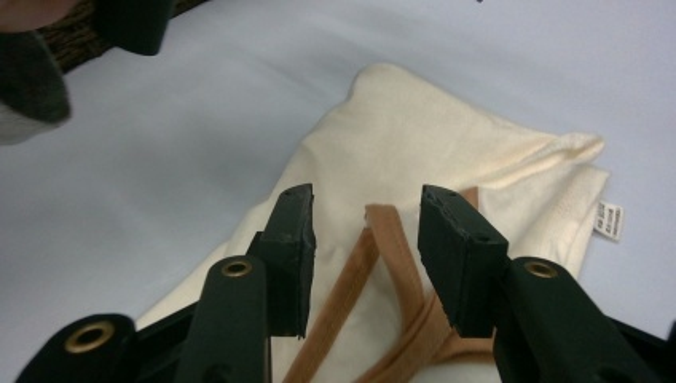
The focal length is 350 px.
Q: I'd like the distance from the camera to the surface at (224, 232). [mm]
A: 164 millimetres
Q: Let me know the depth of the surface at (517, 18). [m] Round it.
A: 0.25 metres
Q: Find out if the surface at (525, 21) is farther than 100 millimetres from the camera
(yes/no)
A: Yes
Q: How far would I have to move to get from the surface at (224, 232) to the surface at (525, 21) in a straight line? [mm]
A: 247 millimetres
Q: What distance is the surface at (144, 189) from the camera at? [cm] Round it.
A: 18 centimetres
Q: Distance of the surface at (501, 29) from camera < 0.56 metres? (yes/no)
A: Yes
